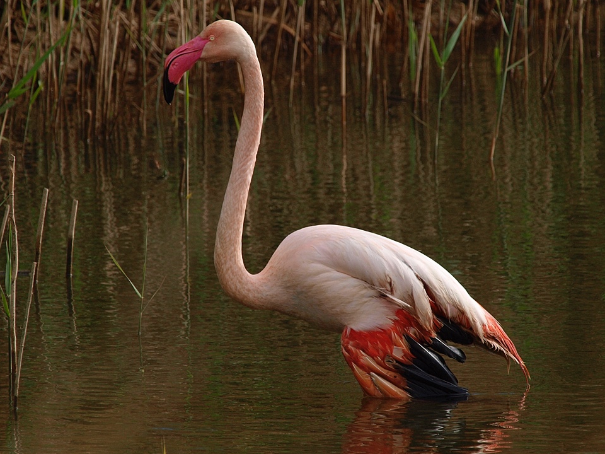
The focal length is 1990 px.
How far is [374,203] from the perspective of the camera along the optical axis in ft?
50.4

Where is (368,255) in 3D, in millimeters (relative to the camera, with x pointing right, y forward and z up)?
(295, 8922, -126)

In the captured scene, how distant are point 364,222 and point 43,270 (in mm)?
2561

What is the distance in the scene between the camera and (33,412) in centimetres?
853

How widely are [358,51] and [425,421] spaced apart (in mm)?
19069

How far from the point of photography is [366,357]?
29.1 ft

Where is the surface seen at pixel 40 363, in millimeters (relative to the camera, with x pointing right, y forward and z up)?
(-1289, 9807, -672)

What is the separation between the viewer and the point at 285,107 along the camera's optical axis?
75.8 ft

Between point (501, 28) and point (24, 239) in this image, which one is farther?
point (501, 28)

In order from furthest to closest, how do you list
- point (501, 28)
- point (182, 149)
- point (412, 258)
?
point (501, 28) → point (182, 149) → point (412, 258)

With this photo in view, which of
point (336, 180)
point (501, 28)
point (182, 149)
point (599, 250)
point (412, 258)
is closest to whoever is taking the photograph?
point (412, 258)

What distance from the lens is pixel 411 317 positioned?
898 centimetres

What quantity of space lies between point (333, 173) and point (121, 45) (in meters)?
5.27

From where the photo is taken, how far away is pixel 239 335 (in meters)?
10.5

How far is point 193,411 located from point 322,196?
24.8ft

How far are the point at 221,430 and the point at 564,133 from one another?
456 inches

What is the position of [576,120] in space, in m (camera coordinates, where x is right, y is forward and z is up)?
(2.75, 19.98, 1.07)

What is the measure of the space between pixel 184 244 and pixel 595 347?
496 cm

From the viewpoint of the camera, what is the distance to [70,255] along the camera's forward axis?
40.6 feet

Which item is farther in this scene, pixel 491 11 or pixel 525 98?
pixel 491 11

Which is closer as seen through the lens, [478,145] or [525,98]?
[478,145]

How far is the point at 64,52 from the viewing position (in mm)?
18283

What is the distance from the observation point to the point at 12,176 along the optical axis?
7.97 metres
